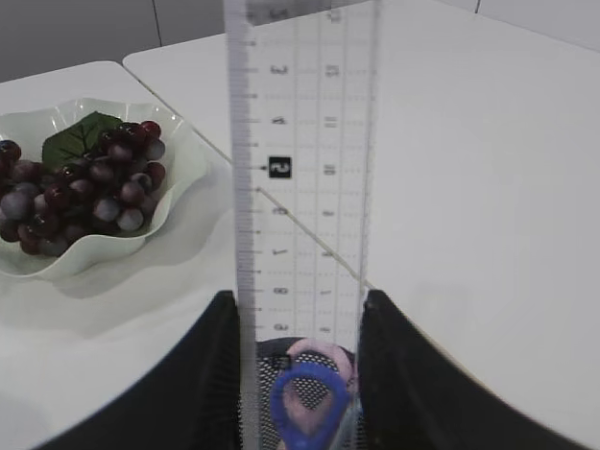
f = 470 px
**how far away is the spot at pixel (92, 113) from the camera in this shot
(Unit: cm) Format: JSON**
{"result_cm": 40.4}

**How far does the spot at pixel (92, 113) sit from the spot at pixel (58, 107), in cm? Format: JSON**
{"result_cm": 6.5}

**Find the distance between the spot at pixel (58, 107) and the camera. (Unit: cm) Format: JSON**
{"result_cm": 44.4}

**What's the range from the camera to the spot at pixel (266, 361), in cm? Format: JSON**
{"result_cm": 11.9}

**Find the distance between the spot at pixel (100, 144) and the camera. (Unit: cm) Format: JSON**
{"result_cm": 38.5}

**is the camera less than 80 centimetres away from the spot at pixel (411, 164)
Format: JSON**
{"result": true}

